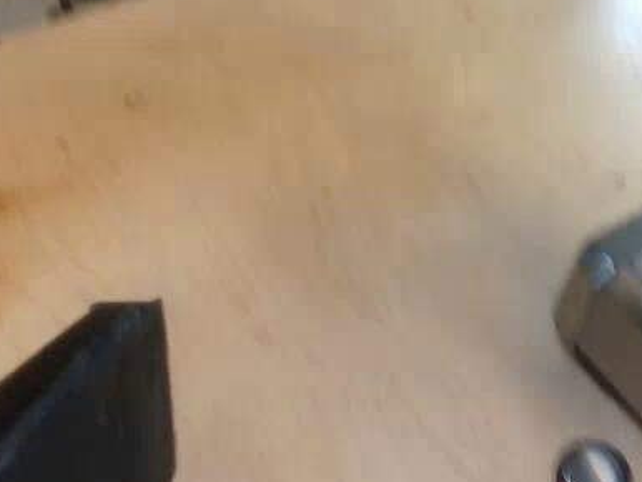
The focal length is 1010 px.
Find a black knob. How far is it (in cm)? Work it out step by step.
Position in the image: (594, 476)
Edge pixels: (558, 472), (631, 472)
Span in the image = 631 − 558 = 73 px
Physical span ≈ 2.3 cm
Depth = focal length × physical span / span in the image = 1010 × 2.3 / 73 = 31.8 cm
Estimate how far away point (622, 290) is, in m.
0.396
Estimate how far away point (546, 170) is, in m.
0.524
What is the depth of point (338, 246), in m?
0.485
